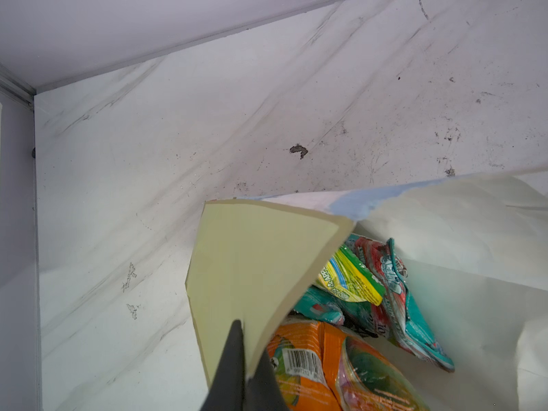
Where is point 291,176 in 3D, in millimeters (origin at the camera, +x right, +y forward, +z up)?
(28, 425, 49)

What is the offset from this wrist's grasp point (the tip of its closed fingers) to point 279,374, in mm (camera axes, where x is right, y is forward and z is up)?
(16, 56, -51)

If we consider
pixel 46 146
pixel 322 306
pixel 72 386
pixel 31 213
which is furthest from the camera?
pixel 46 146

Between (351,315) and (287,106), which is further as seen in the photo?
(287,106)

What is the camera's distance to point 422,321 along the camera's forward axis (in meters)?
0.226

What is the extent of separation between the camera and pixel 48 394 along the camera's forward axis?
13.80 inches

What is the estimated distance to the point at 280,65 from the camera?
46.6 centimetres

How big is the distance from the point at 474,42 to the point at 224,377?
2.144 ft

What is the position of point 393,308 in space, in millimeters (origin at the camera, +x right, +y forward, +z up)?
(101, 214, -83)

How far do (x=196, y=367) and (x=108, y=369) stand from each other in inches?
6.02

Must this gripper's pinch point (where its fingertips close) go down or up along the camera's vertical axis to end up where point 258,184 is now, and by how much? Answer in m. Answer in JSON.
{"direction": "up", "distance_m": 0.086}

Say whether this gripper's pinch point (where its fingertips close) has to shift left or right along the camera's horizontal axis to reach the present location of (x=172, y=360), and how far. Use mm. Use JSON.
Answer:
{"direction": "left", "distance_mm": 155}

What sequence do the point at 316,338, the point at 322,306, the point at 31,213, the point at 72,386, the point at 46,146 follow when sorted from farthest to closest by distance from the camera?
the point at 46,146 > the point at 31,213 > the point at 72,386 > the point at 322,306 > the point at 316,338

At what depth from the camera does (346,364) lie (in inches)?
6.89

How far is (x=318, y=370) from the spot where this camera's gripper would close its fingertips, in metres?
0.097

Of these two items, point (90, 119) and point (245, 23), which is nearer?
point (90, 119)

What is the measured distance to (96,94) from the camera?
17.76 inches

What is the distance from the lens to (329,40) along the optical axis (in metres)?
0.478

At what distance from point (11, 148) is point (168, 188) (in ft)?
1.082

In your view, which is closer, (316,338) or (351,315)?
(316,338)

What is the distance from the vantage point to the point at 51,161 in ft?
1.388

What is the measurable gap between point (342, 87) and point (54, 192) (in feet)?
1.967

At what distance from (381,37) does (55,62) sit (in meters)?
0.676

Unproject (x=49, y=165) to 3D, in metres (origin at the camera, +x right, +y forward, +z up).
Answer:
(-0.463, 0.422, 0.078)

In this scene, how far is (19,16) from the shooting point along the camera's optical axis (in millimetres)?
349

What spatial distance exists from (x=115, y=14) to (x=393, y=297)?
0.603 metres

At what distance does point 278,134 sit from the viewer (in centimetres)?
44.0
